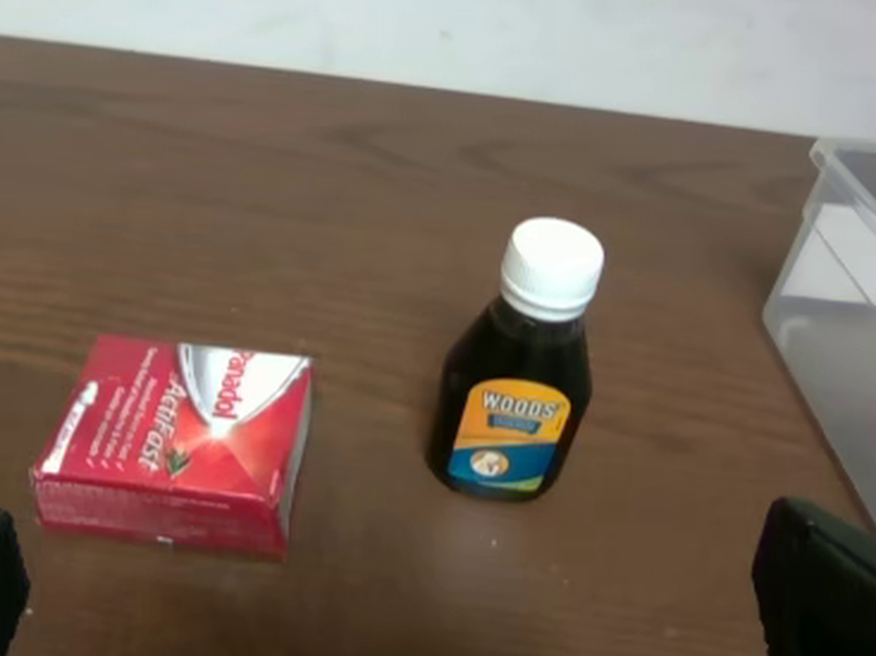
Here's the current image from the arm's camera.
### How far to go forward till I'm level with the red box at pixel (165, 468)? Use a full sentence.
The along-axis distance from the fingertips to the red box works out to 13.1 cm.

### How far to go forward till I'm level with the bottle? Use a full sentence.
The along-axis distance from the fingertips to the bottle works out to 14.8 cm.

### Can you confirm the red box lies to the right of the end effector? Reply YES or NO.
NO

### How far is the bottle laterally from where the fingertips are? Use a full sentence.
In the left-right direction, the bottle is displaced from the claw by 5.0 cm right.

